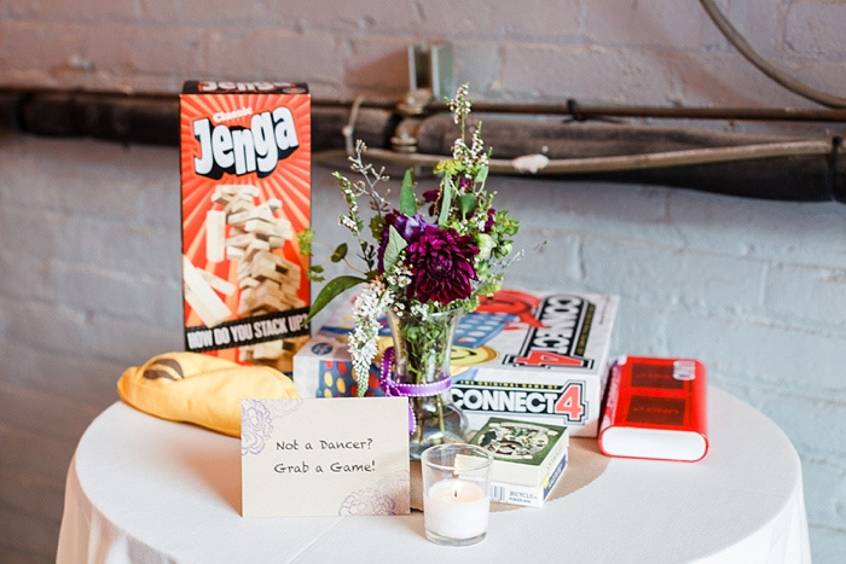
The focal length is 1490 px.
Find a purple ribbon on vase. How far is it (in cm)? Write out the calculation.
Location: (409, 388)
Edge pixels: (382, 370), (433, 395)
Size in pixels = sqrt((433 - 382)^2 + (395 - 370)^2) = 57 px
Real size: about 4.5 cm
Depth = focal length * real size / size in pixels = 1490 * 4.5 / 57 = 117.6 cm
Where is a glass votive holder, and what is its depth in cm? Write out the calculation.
Location: (456, 493)
Edge pixels: (456, 443), (456, 545)
Size in pixels = 545 - 443 = 102 px
Real size: about 7.4 cm
Depth = focal length * real size / size in pixels = 1490 * 7.4 / 102 = 108.1 cm
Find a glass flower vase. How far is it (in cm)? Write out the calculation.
Location: (427, 377)
Edge pixels: (419, 317), (436, 443)
Size in pixels = sqrt((436 - 419)^2 + (443 - 317)^2) = 127 px
Real size: about 10.2 cm
Depth = focal length * real size / size in pixels = 1490 * 10.2 / 127 = 119.7 cm
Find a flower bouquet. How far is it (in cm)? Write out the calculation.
Location: (419, 273)
Edge pixels: (412, 454), (463, 85)
Size in pixels = sqrt((463 - 412)^2 + (454 - 85)^2) = 373 px
Real size: about 29.2 cm
Depth = focal length * real size / size in pixels = 1490 * 29.2 / 373 = 116.6 cm
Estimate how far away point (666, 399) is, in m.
1.263
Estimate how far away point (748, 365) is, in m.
1.559
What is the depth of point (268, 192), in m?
1.313
